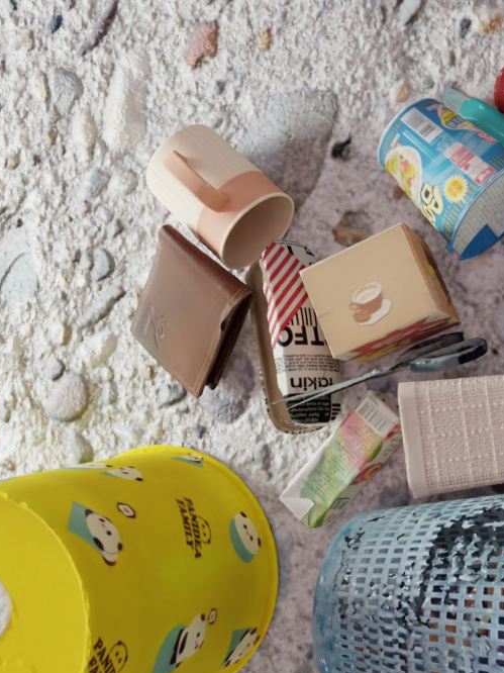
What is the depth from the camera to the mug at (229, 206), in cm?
79.5
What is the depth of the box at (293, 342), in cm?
80.1
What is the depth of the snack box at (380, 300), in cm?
75.6
